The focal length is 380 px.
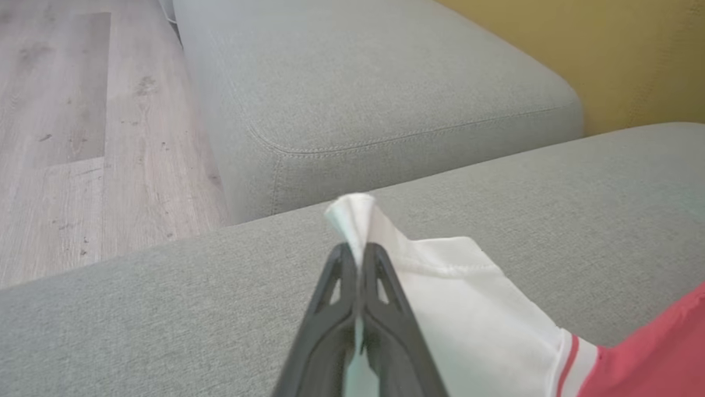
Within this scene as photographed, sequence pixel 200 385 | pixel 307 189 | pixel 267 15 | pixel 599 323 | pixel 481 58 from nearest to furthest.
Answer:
pixel 200 385 < pixel 599 323 < pixel 307 189 < pixel 481 58 < pixel 267 15

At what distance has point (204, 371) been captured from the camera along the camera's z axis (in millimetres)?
203

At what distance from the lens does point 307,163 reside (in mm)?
453

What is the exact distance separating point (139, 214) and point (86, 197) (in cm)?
14.6

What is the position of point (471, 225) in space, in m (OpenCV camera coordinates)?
(0.096, 0.022, 0.304)

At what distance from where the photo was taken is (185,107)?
3.847 feet

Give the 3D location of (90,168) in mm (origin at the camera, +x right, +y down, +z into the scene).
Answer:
(-640, -74, 930)

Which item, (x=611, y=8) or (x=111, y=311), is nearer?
(x=111, y=311)

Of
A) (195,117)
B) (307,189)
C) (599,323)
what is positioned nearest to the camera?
(599,323)

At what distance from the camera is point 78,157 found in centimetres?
95.5

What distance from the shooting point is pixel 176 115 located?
113.5cm

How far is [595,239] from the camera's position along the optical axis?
0.956 ft

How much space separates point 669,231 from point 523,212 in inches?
4.72

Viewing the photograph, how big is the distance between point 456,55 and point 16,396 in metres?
0.634

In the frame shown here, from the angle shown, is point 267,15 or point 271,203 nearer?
point 271,203

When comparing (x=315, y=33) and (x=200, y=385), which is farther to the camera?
(x=315, y=33)

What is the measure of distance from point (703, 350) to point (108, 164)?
110.7 cm

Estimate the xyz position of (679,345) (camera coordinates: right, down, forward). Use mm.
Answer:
(193, 86, 210)

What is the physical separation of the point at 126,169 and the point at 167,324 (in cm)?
84.3

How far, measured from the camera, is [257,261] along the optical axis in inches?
10.86

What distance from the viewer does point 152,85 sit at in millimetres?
1268

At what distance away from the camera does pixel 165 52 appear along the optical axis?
4.809 ft

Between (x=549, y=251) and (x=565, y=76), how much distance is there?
55.3 cm
